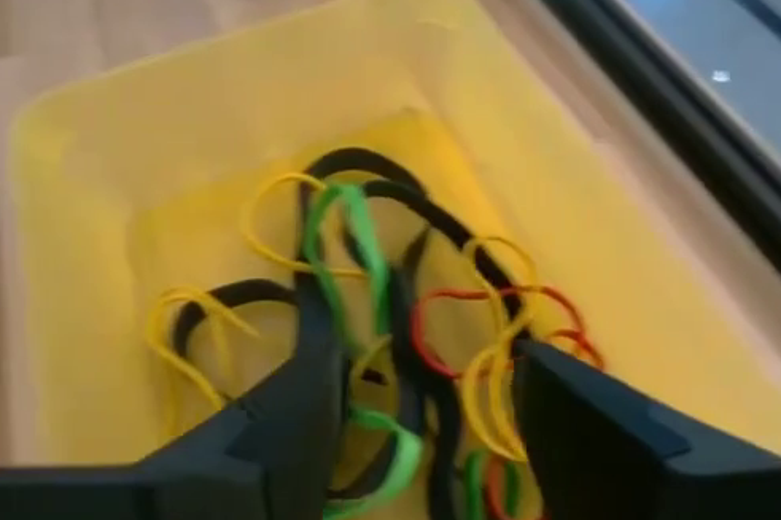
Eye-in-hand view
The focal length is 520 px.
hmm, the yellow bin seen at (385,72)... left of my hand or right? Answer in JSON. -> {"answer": "left"}
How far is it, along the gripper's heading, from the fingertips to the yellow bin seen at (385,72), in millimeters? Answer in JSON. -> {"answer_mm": 165}
